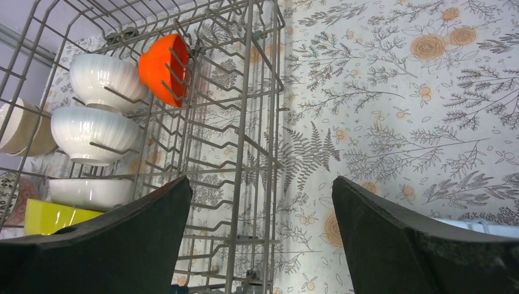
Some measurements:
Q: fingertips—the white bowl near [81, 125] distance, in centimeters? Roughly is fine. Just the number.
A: 32
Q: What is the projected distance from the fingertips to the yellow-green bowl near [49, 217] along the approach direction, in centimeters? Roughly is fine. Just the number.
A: 6
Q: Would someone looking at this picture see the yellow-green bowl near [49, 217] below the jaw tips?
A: yes
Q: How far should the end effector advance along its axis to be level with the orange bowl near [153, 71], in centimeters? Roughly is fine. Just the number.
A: 25
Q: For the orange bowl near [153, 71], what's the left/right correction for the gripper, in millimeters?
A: left by 155
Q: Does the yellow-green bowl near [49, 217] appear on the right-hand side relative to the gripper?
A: no
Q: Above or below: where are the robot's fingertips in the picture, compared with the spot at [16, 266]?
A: above
